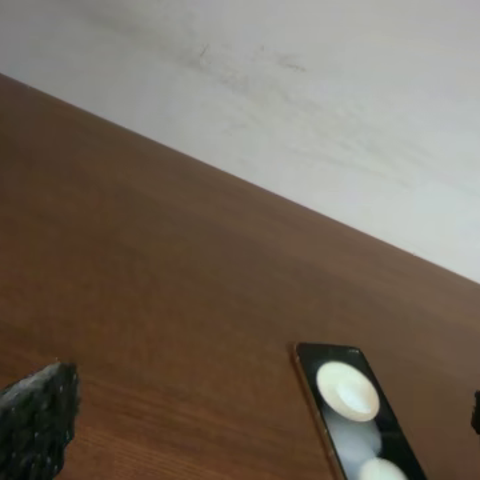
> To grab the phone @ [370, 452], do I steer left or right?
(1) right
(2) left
1
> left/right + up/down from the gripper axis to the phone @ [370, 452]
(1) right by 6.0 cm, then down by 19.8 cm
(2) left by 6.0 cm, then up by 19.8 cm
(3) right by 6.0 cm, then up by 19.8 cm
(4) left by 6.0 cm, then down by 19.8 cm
1
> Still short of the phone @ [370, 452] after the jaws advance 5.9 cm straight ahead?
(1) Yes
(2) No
1
